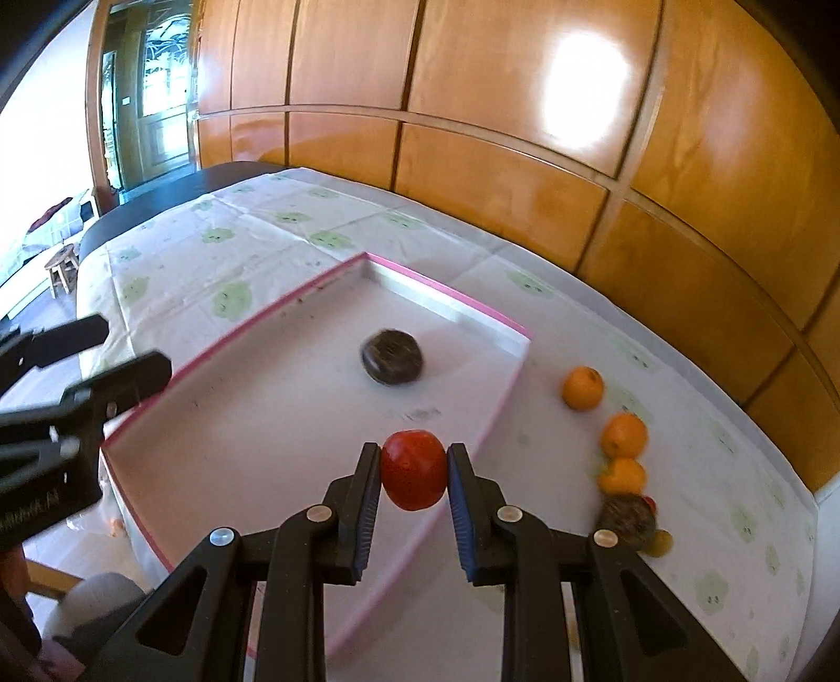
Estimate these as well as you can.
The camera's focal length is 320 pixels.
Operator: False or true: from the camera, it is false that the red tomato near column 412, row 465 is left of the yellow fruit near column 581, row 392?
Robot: false
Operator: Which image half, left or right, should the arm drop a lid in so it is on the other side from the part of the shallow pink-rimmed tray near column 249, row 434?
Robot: right
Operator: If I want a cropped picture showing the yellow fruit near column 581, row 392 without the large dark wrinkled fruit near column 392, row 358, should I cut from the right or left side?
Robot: left
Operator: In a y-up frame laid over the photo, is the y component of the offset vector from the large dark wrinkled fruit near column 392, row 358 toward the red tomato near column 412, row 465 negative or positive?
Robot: negative
